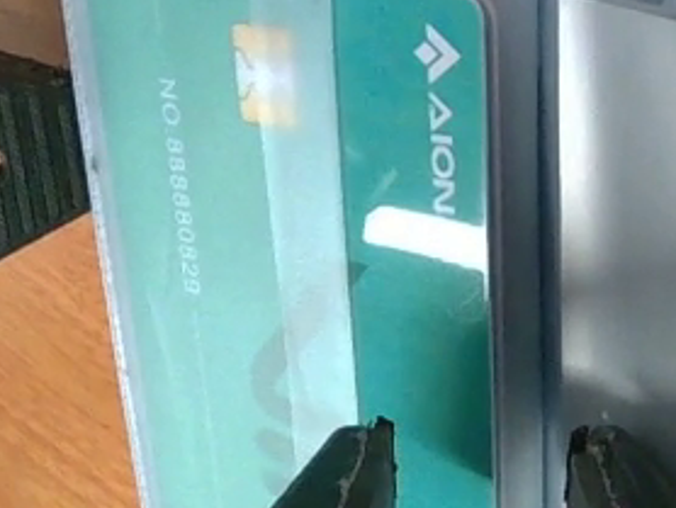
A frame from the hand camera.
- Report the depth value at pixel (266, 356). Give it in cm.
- 11.9 cm
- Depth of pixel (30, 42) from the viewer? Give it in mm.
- 169 mm
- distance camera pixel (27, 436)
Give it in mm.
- 227 mm
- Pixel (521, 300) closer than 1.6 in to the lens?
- no
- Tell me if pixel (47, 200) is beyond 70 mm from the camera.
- yes
